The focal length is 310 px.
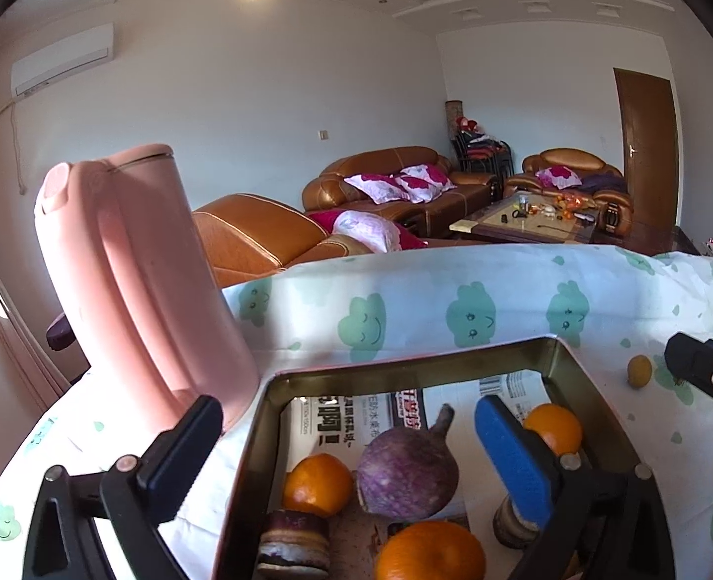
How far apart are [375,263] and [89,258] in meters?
0.242

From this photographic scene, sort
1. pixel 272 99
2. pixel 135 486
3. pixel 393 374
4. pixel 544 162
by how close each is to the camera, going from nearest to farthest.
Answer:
pixel 135 486 → pixel 393 374 → pixel 272 99 → pixel 544 162

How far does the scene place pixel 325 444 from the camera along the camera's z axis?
18.1 centimetres

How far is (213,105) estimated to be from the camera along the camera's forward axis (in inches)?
71.68

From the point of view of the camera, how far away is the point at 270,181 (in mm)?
2337

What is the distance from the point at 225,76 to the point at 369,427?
8.602 feet

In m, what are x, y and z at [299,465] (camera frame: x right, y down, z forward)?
(-0.029, 0.090, 0.137)

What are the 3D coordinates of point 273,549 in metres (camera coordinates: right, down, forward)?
(-0.036, 0.111, 0.092)

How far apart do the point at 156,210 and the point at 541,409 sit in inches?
10.39

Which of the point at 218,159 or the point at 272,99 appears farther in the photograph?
the point at 272,99

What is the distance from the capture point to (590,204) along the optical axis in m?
1.741

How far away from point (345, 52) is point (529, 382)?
3.467 metres

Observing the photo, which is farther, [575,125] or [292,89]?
[575,125]

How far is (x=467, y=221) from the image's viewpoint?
1.687 metres

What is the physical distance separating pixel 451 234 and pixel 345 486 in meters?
2.507

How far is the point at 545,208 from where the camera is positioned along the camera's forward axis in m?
1.706

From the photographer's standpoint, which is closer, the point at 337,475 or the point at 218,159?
the point at 337,475

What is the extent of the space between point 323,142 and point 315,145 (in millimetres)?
112

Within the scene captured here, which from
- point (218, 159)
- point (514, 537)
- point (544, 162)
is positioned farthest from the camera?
point (544, 162)

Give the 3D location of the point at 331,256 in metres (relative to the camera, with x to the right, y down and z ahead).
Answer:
(-0.084, -0.113, 1.028)

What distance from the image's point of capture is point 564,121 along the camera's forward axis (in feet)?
9.343

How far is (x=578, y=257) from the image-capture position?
0.241 m

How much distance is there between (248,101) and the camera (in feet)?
6.565
